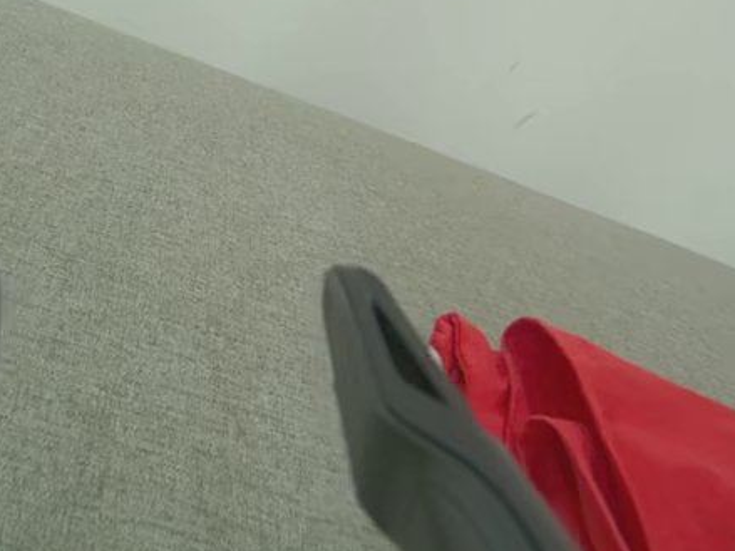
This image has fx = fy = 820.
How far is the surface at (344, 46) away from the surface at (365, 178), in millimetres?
~264 millimetres
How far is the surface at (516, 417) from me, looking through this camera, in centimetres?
It's roughly 25.0 centimetres from the lens.
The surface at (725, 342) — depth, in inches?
The surface at (725, 342) sits about 16.8 inches away.
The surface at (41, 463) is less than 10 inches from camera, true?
Yes.
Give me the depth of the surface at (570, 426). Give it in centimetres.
Close to 24.0 centimetres.
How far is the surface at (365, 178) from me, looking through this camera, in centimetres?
38.2 centimetres or so.
